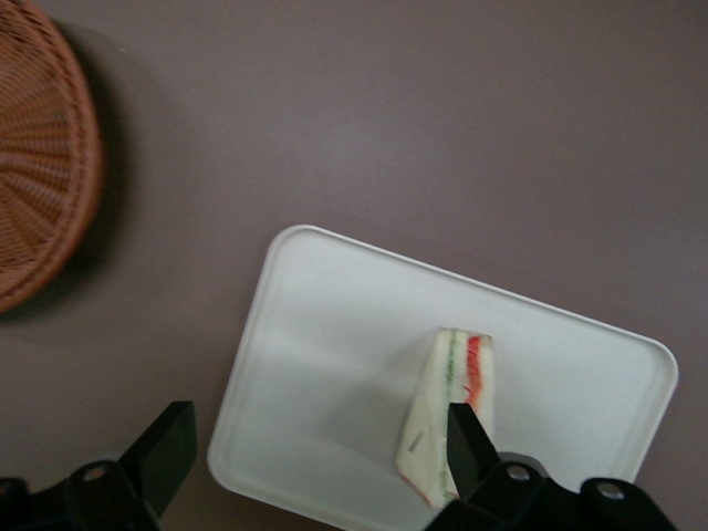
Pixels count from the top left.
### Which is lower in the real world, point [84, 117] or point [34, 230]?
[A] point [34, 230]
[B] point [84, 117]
A

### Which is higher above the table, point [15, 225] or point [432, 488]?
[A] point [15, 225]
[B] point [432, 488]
B

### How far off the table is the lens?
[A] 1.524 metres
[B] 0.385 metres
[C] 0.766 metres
B

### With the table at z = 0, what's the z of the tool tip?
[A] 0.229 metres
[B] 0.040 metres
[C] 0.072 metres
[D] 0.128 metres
A

